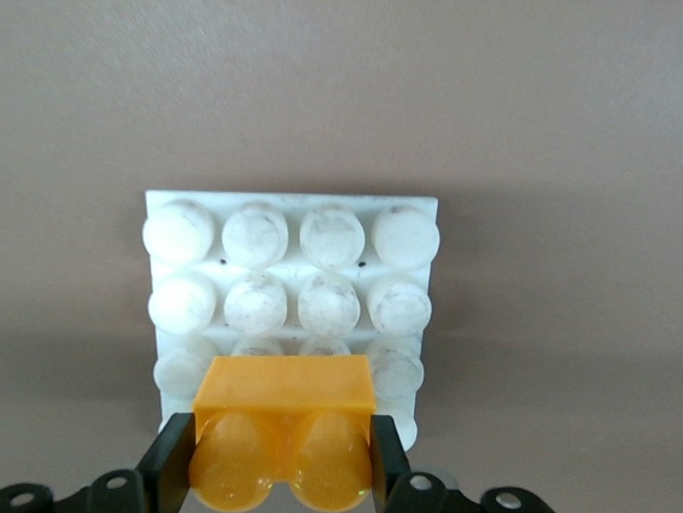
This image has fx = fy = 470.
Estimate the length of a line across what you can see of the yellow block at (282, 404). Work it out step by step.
Actual size ≈ 4.6 cm
Edge pixels: (282, 356), (282, 481)
Size in pixels = 481 - 356 = 125 px
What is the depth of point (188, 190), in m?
0.21
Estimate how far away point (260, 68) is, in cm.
19.6
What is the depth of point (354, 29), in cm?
19.3
